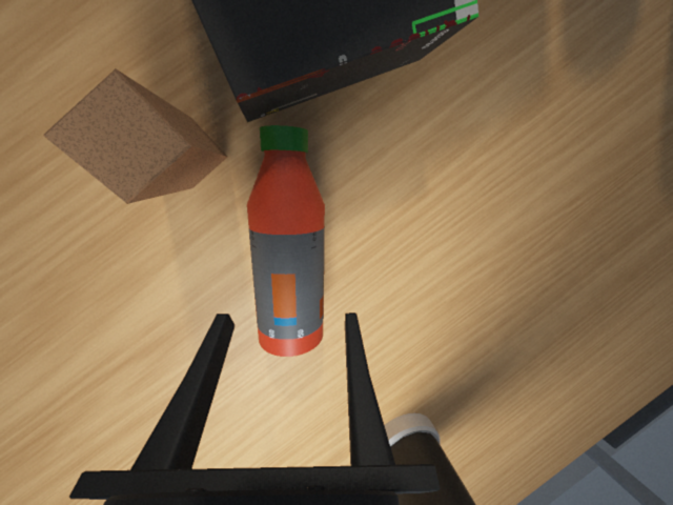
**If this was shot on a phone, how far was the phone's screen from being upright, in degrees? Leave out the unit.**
67

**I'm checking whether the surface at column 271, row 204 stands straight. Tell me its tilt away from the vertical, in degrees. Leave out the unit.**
58

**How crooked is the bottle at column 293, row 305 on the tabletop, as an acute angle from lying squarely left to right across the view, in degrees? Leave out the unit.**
88

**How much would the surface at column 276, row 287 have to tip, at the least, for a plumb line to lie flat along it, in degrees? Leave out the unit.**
67

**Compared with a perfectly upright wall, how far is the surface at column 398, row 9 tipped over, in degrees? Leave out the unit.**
90

